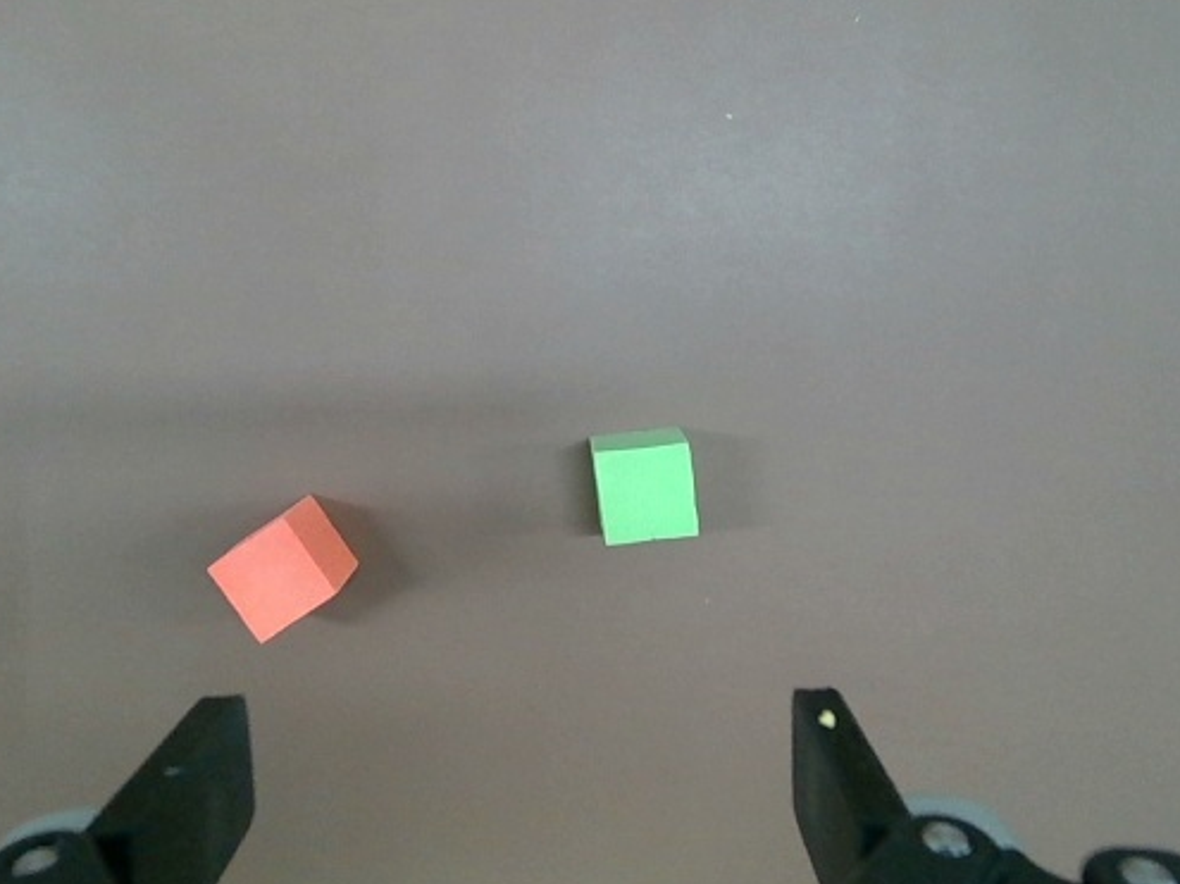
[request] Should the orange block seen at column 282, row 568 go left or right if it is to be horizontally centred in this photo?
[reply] Right.
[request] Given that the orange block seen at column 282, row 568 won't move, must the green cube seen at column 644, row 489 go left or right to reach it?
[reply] Left.
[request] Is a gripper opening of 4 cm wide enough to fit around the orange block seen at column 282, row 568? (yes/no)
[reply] No.
